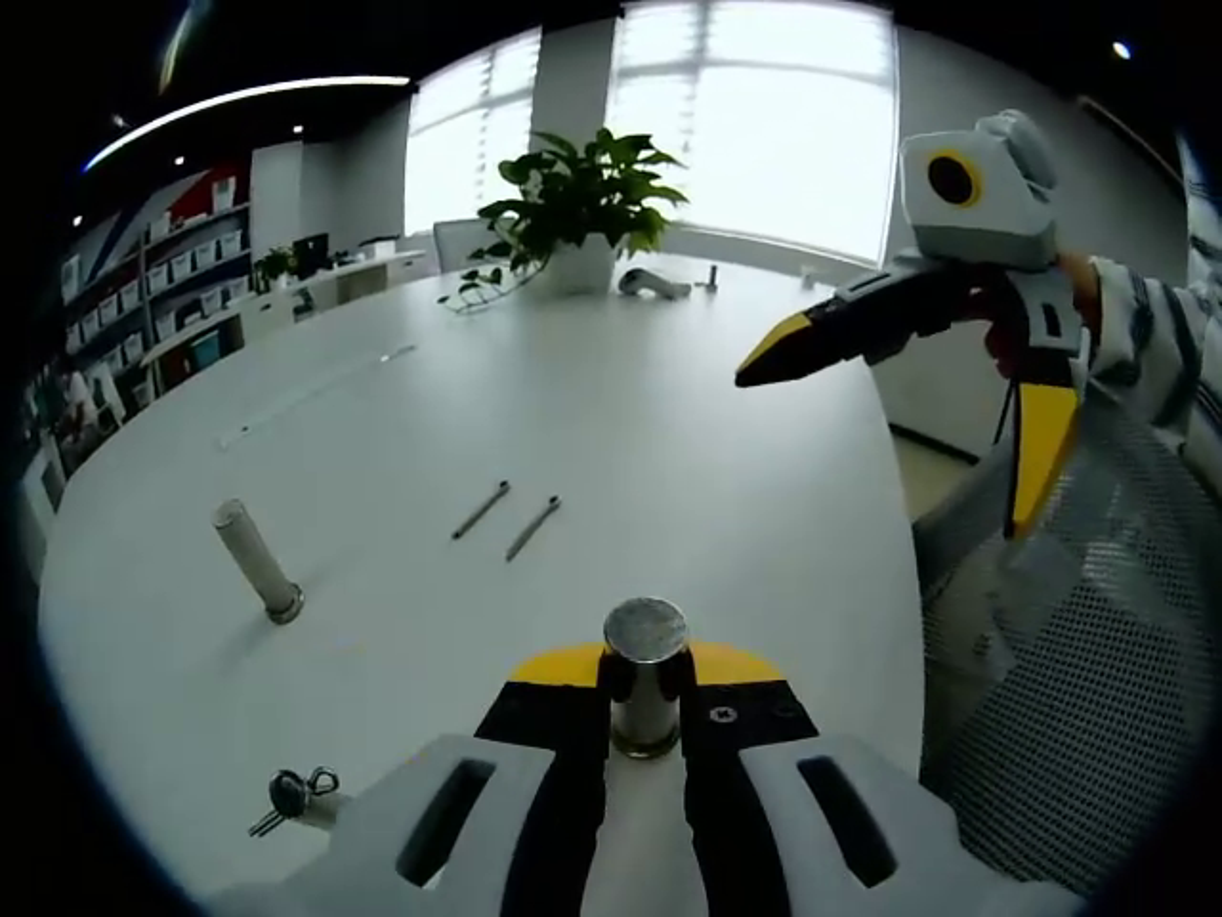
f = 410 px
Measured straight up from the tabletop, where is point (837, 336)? 4.5 in
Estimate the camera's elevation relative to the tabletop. 6.0 in
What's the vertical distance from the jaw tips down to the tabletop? 1.6 in
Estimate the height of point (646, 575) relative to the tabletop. 0.0 in
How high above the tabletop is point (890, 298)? 5.5 in
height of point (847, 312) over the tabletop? 5.0 in
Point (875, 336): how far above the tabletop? 4.7 in
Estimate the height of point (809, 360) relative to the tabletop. 3.9 in
